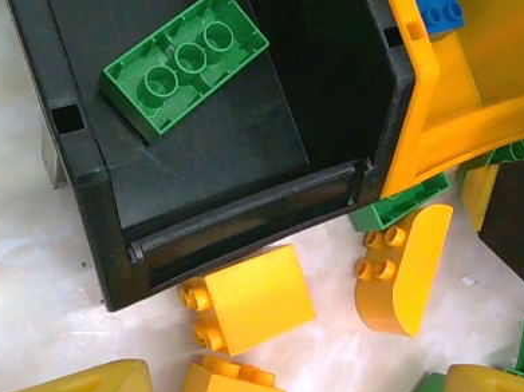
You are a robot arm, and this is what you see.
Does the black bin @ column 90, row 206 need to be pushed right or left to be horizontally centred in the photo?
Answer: Right
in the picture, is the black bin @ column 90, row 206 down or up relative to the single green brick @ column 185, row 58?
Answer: Down
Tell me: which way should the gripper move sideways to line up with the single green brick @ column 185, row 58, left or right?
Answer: Left
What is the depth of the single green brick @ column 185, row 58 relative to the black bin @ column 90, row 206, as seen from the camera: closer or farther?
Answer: Farther
